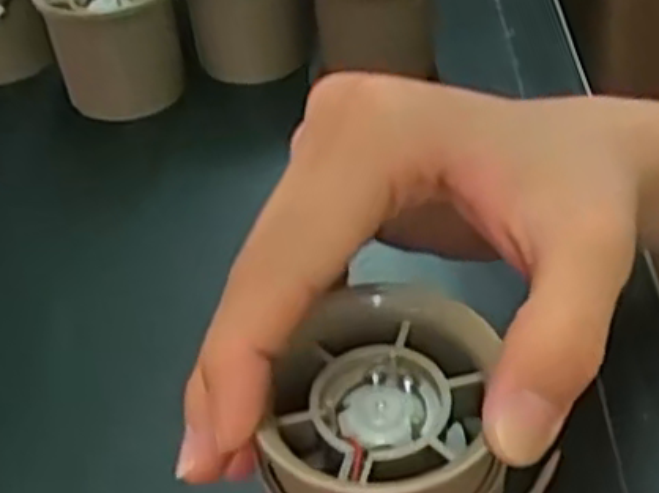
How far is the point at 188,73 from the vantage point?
0.399 metres

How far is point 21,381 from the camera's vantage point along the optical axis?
1.398 ft

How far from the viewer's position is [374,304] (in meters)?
0.225

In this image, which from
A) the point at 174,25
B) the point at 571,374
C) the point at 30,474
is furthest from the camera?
the point at 30,474

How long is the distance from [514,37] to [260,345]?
0.285 metres

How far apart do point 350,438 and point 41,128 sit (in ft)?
0.892

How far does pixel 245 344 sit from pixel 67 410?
0.855 ft

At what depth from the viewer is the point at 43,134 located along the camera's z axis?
0.426m

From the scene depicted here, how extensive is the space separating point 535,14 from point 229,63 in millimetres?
150

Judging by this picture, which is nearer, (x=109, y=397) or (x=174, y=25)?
(x=174, y=25)

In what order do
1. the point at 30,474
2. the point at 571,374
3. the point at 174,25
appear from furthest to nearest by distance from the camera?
1. the point at 30,474
2. the point at 174,25
3. the point at 571,374

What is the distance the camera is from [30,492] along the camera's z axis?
0.425 m

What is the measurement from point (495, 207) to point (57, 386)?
281 mm

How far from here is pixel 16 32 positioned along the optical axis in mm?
410

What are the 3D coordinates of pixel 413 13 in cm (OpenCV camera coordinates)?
(3.5, -9.6, 38.7)

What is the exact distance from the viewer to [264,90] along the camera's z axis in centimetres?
41.4

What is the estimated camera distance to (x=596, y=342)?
0.188m

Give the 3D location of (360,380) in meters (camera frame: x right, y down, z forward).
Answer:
(0.007, 0.031, 0.219)

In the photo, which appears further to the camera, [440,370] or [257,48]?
[257,48]

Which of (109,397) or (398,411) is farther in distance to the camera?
(109,397)

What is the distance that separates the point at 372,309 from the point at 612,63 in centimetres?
34.1

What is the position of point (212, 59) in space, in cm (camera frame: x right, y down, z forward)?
(-5.0, -8.1, 40.9)

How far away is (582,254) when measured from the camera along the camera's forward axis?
0.642 feet
